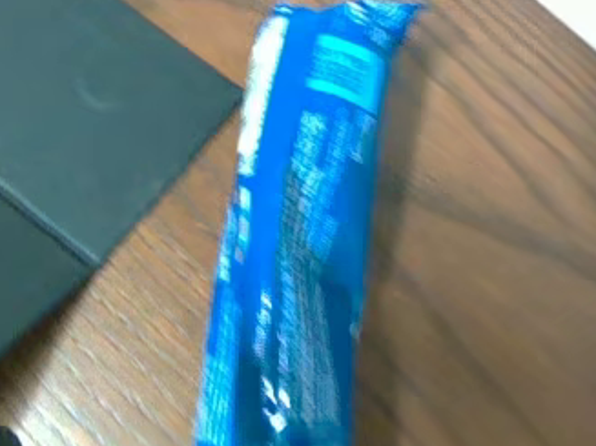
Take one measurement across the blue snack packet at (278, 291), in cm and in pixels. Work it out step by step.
Actual size ≈ 4.4 cm
Endpoints: (216, 284), (361, 302)
Apparent size = sqrt((361 - 216)^2 + (302 - 284)^2) = 146 px
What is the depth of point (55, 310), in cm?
19.4
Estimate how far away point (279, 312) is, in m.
0.157
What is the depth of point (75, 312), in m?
0.194
